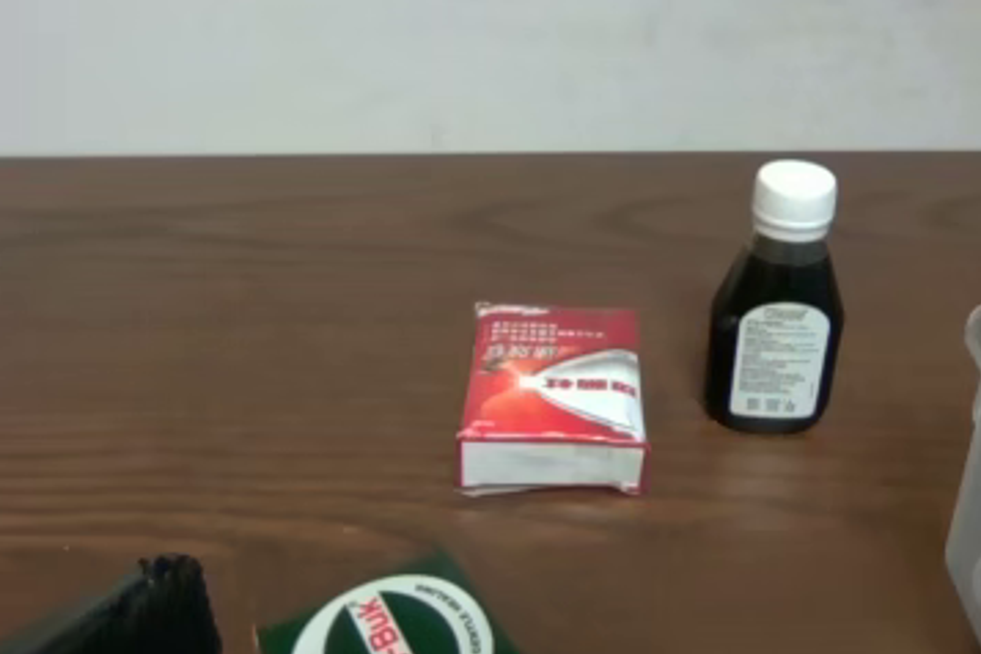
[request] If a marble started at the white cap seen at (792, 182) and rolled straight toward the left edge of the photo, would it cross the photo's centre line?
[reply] yes
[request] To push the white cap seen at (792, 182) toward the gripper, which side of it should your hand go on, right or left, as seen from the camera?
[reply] right
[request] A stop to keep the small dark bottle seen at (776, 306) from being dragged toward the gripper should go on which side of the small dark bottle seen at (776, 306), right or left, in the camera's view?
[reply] left
